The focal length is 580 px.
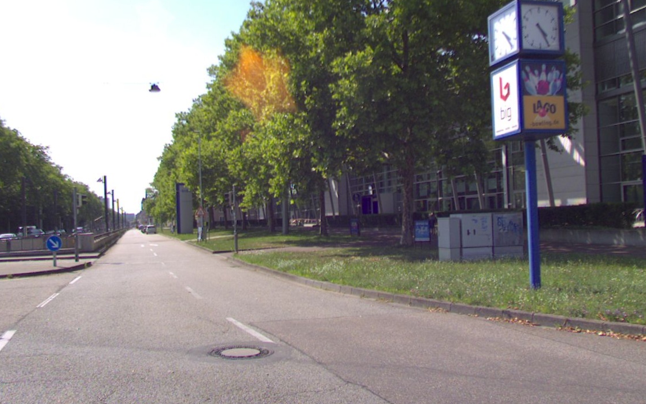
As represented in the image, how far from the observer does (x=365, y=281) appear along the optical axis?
12642mm

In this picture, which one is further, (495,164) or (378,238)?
(378,238)

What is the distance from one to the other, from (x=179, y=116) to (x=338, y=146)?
57053 mm

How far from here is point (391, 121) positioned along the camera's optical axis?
21605mm

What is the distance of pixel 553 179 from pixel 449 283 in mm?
34950

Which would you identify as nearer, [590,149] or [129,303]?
[129,303]

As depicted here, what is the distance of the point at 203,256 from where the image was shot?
111 ft

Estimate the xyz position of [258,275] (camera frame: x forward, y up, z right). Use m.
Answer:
(19.10, -2.39, -2.14)

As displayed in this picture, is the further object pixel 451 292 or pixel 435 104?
pixel 435 104

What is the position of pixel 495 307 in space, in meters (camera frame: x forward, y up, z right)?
(9.55, -1.68, 2.82)

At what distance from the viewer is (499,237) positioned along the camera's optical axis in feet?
64.4

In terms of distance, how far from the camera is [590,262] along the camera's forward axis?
16929 mm

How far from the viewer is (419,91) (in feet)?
69.9

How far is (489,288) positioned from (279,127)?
13.9m

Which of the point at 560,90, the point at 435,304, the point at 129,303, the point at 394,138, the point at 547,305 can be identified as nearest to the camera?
the point at 547,305

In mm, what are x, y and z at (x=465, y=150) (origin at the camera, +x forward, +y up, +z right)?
(21770, 1847, 5293)

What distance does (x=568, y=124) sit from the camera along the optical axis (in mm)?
10965

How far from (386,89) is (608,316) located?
42.1 ft

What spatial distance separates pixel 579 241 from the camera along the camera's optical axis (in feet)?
84.7

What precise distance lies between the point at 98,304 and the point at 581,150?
124 ft

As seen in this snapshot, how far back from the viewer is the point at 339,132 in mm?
22470

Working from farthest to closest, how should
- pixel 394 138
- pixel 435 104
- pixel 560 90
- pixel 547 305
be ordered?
1. pixel 394 138
2. pixel 435 104
3. pixel 560 90
4. pixel 547 305

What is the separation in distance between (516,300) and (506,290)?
1.65 m
